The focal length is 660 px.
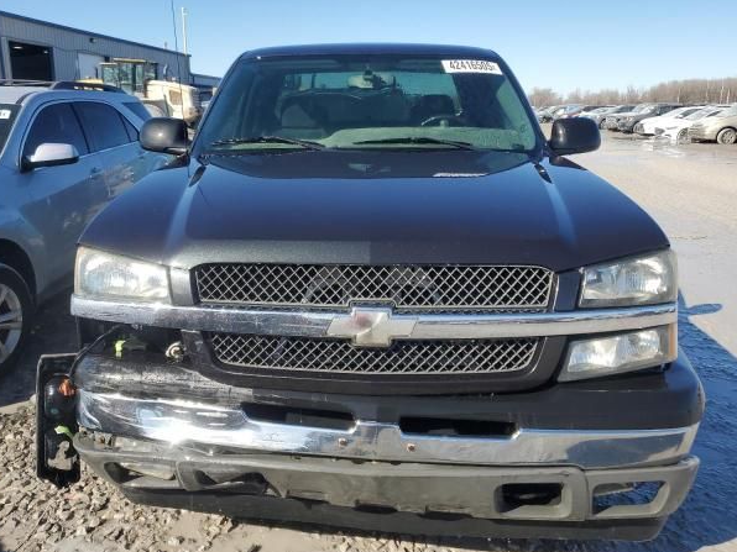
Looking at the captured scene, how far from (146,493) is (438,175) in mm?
1602

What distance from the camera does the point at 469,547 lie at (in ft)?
8.46

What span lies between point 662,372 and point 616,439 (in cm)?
31

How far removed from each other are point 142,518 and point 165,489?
2.11ft

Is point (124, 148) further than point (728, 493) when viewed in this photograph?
Yes

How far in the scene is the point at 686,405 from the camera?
2.05 meters

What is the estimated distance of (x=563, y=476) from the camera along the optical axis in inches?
78.5

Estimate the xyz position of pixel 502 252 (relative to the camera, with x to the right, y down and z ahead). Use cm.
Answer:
(42, -7, 206)

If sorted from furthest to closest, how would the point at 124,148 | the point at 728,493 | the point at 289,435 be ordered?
the point at 124,148
the point at 728,493
the point at 289,435

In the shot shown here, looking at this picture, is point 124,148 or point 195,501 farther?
point 124,148

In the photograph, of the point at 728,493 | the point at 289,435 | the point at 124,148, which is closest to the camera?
the point at 289,435

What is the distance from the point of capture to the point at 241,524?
271 cm

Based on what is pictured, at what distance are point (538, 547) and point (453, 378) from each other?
974 mm

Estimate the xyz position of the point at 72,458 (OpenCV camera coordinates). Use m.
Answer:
(-1.09, 0.67, 2.43)

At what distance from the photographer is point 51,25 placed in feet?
113

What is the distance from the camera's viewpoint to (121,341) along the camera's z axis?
2.26 m

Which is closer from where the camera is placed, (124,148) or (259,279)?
(259,279)

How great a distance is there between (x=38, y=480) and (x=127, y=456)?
3.73 ft

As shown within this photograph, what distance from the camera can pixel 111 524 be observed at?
268 centimetres

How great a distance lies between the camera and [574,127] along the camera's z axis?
11.6 feet

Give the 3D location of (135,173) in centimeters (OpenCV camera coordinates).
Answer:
(-219, -97, 619)

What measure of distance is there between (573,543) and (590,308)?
108 cm

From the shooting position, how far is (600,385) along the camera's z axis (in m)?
2.07
